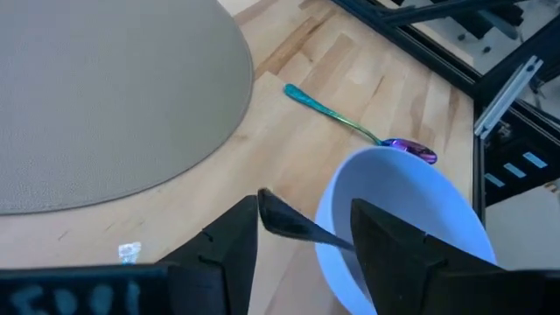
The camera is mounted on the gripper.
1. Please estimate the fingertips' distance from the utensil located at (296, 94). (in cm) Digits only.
25.6
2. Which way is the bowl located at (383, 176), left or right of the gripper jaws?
right
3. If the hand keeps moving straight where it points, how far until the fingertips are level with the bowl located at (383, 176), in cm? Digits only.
14.7
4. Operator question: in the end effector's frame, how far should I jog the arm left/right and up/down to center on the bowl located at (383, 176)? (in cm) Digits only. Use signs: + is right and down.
8.4, 4.9
